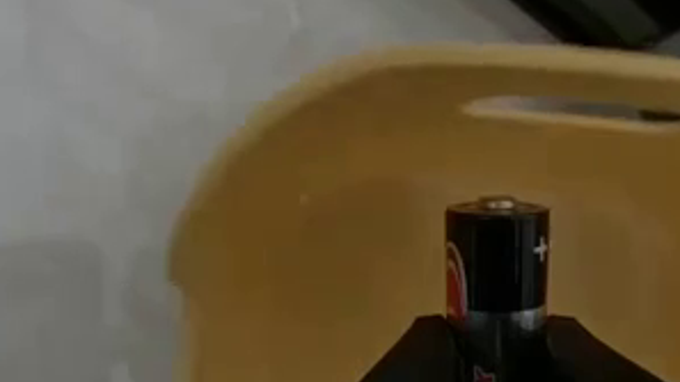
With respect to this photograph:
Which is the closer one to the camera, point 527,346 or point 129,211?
point 527,346

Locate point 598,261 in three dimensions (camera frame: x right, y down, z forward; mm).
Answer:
(48, 13, 134)

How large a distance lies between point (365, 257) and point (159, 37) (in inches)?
2.02

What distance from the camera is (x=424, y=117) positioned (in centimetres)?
11.0

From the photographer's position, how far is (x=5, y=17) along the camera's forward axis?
0.420 feet

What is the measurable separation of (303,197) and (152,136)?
28mm

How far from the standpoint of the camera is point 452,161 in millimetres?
125

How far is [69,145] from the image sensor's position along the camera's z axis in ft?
0.42

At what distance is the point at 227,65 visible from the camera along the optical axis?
5.22 inches

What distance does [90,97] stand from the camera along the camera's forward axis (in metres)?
0.13

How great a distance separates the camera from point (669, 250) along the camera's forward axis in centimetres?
12.8

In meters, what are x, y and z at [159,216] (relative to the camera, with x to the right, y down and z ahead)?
(-0.031, 0.004, 0.131)

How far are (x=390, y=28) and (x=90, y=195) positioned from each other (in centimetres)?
6.0

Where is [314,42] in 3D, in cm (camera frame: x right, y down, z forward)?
(-0.4, -2.6, 13.5)

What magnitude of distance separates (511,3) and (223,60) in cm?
5.4

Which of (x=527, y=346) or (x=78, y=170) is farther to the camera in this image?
(x=78, y=170)

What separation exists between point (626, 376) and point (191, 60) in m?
0.09

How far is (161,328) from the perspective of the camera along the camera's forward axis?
131 mm

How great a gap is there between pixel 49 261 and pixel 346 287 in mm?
50

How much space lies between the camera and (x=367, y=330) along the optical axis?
0.13 m

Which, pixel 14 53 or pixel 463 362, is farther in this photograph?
pixel 14 53
